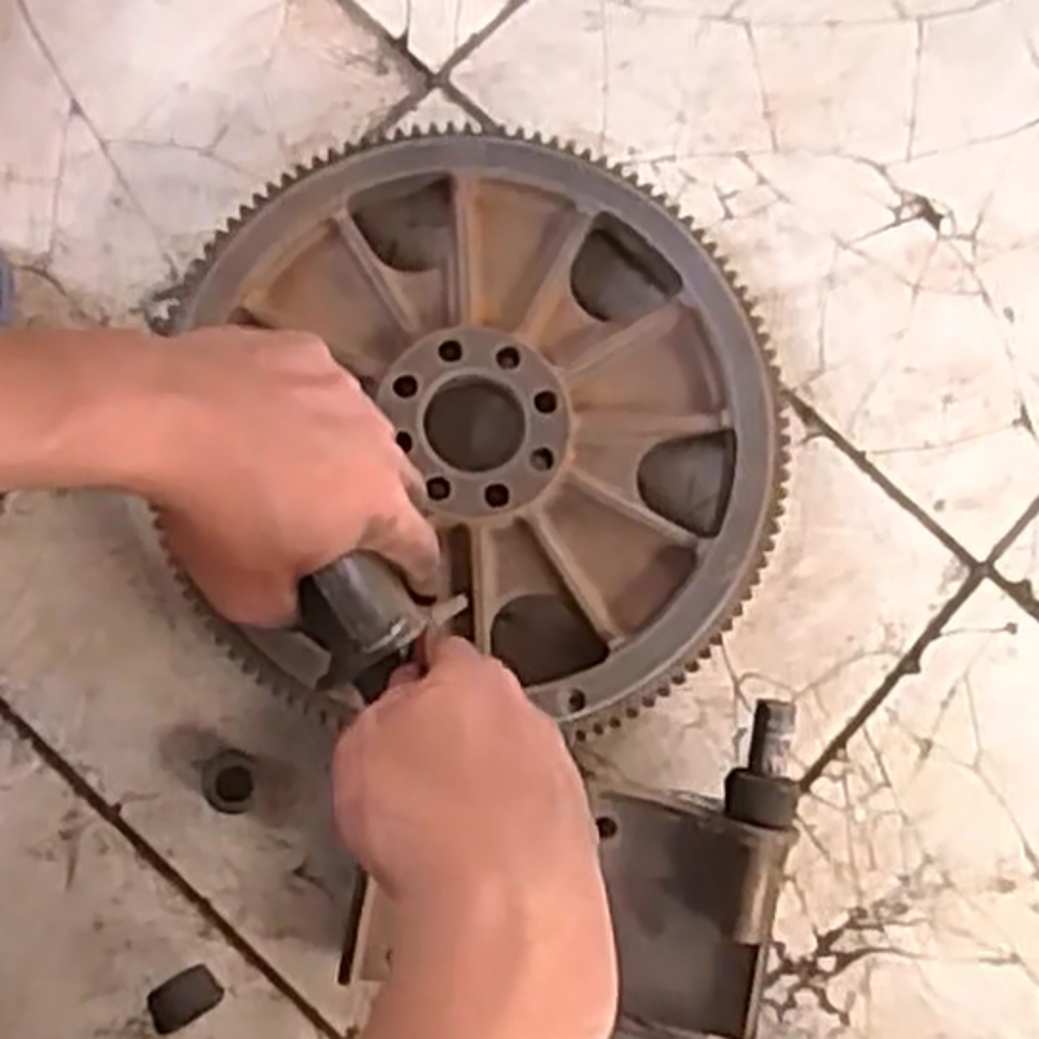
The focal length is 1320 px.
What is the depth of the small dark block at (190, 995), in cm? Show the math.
Endpoints: (149, 1021), (219, 980)
Actual size ≈ 3.9 cm
Apparent size = √((219 - 149)² + (1021 - 980)²) = 81 px
Distance = focal length × actual size / apparent size = 1320 × 3.9 / 81 = 63.6 cm
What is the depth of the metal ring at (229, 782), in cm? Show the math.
Endpoints: (229, 749), (229, 815)
Actual size ≈ 3.3 cm
Apparent size = 815 - 749 = 66 px
Distance = focal length × actual size / apparent size = 1320 × 3.3 / 66 = 66.0 cm
